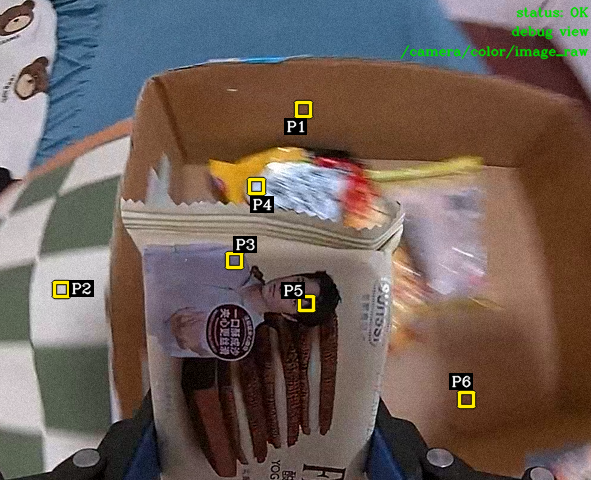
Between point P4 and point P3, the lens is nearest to point P3.
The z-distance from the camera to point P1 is 26 cm.
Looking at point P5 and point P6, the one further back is point P6.
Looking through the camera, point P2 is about 24 cm away.
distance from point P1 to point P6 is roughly 24 cm
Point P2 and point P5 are 24 cm apart.
